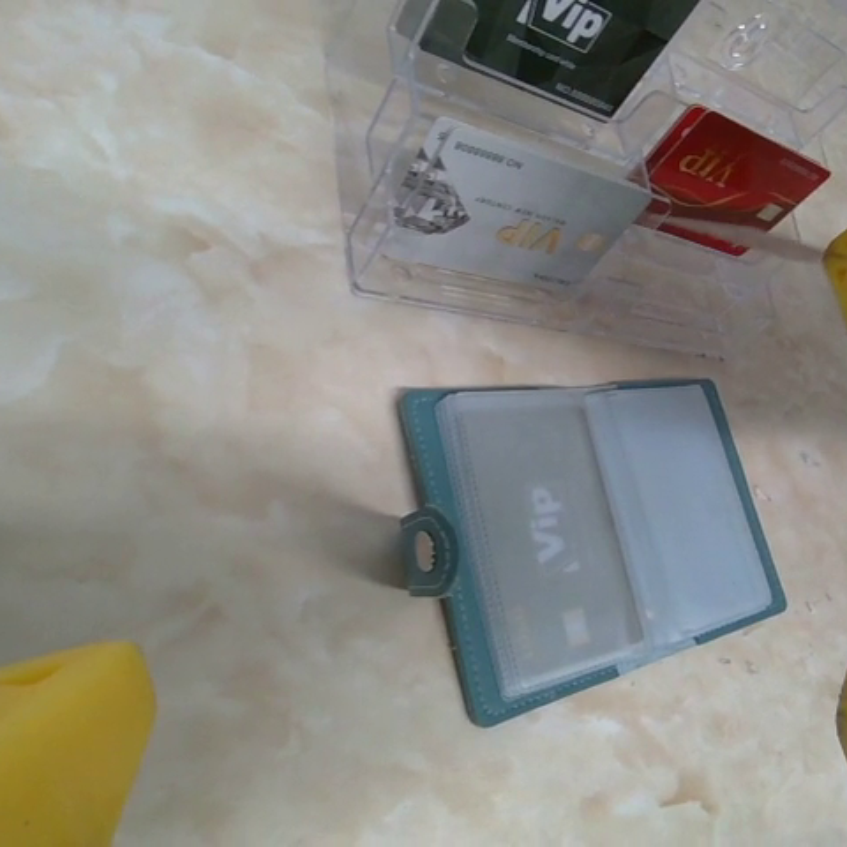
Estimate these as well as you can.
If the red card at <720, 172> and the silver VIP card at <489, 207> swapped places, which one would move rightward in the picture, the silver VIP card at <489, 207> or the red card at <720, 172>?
The silver VIP card
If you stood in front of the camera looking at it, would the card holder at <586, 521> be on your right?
No
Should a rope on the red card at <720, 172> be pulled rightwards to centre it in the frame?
No
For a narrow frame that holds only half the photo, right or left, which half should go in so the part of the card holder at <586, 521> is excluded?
Left
